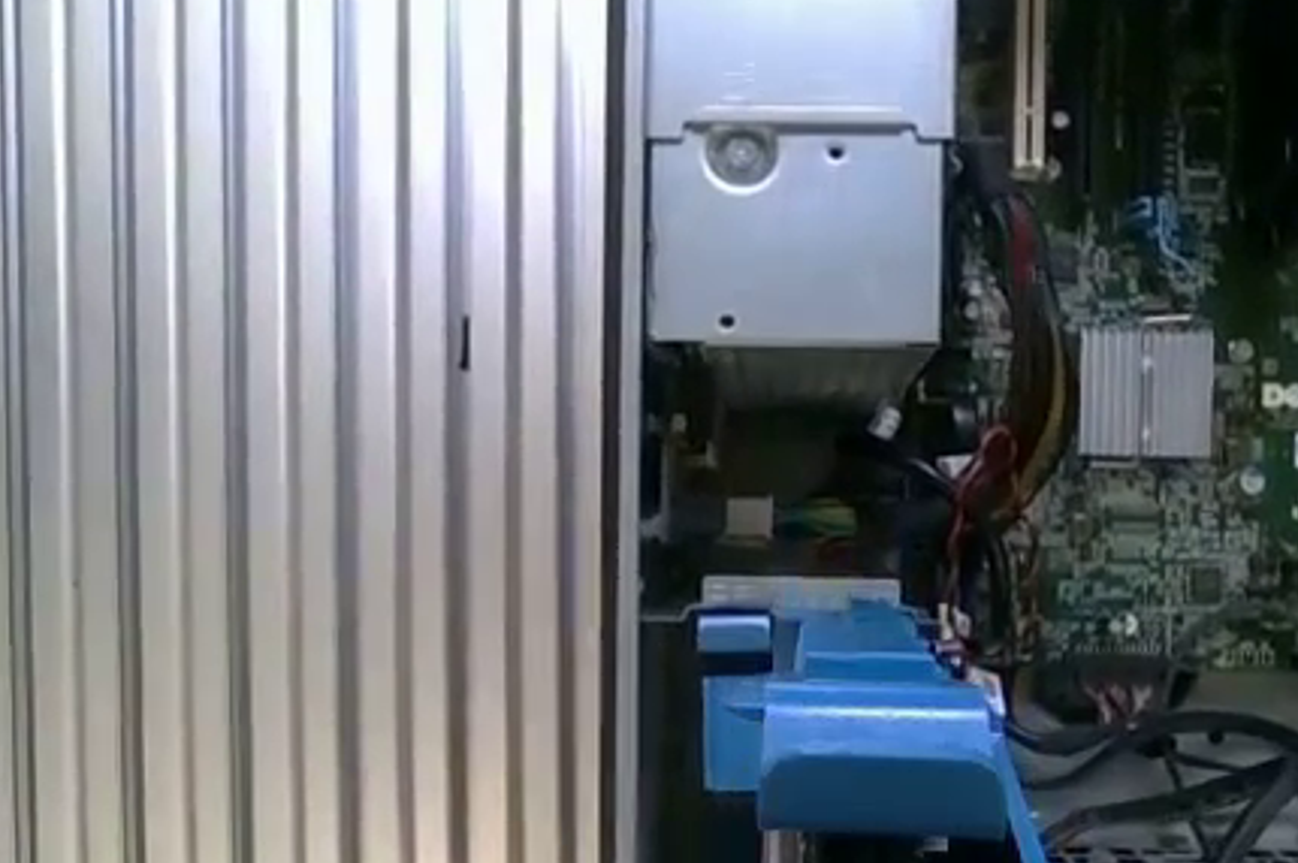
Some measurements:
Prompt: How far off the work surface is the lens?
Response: 419 millimetres

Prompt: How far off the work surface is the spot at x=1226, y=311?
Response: 20 millimetres

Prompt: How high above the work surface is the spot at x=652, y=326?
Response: 163 millimetres

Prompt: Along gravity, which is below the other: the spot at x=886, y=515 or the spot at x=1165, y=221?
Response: The spot at x=1165, y=221

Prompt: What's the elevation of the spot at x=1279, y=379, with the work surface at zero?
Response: 19 millimetres

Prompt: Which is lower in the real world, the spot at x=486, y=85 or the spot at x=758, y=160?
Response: The spot at x=486, y=85

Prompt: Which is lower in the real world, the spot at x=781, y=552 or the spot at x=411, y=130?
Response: The spot at x=411, y=130

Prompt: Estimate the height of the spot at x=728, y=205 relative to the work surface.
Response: 163 millimetres

